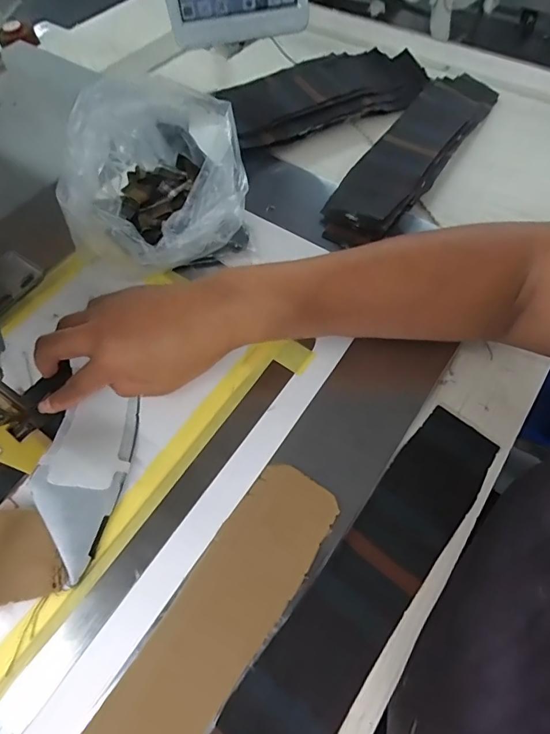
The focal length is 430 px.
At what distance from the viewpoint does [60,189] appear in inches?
15.60

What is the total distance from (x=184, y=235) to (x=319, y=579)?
0.292 metres

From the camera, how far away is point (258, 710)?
24.7cm

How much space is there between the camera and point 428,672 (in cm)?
21.9

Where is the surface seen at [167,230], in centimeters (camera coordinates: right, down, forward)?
(-9.5, -12.0, 38.2)

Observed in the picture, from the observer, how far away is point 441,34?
189.7cm

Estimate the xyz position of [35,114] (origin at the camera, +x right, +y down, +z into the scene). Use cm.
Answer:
(-30.8, -32.4, 55.8)

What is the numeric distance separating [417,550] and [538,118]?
54.6 centimetres

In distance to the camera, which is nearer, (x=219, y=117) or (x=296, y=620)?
(x=296, y=620)

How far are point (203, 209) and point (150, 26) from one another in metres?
0.461

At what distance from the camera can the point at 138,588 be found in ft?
0.924

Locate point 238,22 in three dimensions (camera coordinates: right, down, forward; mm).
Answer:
(-39, -366, 462)

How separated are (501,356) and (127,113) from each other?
15.07 inches

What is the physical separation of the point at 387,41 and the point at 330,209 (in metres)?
0.387

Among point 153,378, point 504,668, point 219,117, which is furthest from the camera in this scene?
point 219,117

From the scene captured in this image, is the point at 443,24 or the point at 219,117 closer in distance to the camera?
the point at 219,117

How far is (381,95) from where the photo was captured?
519 millimetres

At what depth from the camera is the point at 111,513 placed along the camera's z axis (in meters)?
0.300

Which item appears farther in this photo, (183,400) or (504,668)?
(183,400)

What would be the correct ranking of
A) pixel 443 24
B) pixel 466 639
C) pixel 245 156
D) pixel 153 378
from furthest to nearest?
pixel 443 24
pixel 245 156
pixel 153 378
pixel 466 639

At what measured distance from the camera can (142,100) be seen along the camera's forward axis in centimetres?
38.4

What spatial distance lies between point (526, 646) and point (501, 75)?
658 mm

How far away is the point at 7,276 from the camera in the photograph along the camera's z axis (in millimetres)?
390
